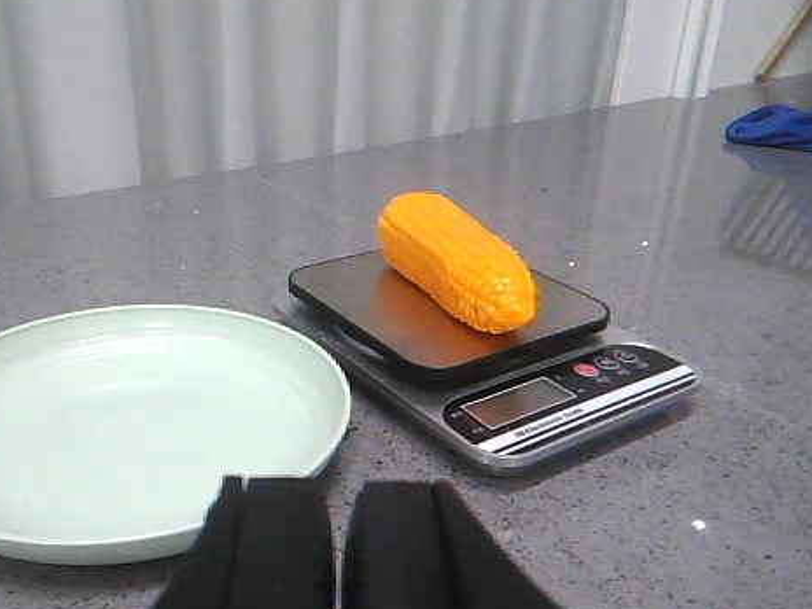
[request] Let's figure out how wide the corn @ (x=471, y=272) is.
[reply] Looks like 4.7 cm.
